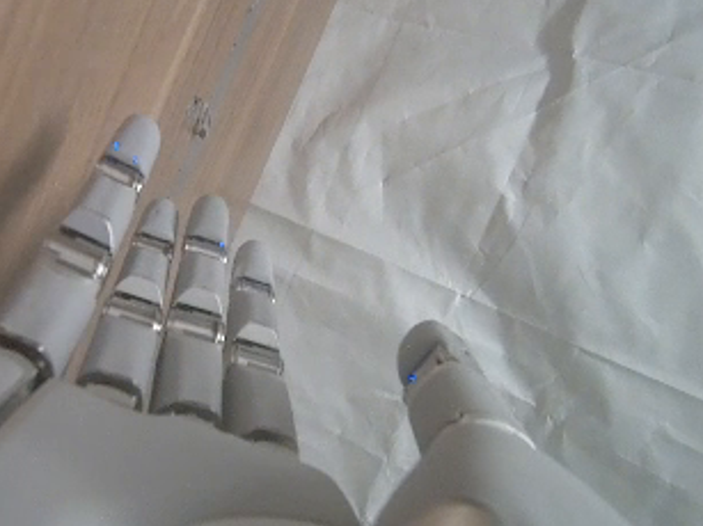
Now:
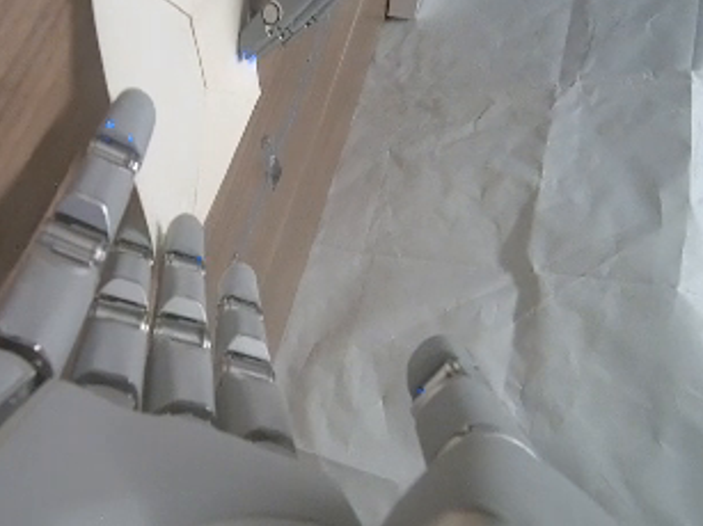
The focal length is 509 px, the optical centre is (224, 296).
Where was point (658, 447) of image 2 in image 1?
[640, 246]
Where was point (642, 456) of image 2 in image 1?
[622, 253]
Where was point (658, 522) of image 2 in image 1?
[616, 311]
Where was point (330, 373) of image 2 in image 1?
[336, 150]
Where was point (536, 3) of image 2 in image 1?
out of view
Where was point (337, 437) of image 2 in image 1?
[334, 214]
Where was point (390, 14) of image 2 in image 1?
out of view
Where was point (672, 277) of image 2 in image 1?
out of view
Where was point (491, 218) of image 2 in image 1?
out of view
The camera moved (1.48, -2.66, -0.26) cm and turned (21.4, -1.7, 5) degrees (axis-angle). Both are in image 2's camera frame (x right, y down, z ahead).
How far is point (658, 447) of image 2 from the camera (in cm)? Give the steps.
In image 1: (640, 246)
Lens distortion: small, but non-square pixels can throw off triangulation
Estimated depth ≈ 44.0 cm
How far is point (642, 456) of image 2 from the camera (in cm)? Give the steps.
In image 1: (622, 253)
Lens distortion: small, but non-square pixels can throw off triangulation
Estimated depth ≈ 44.2 cm
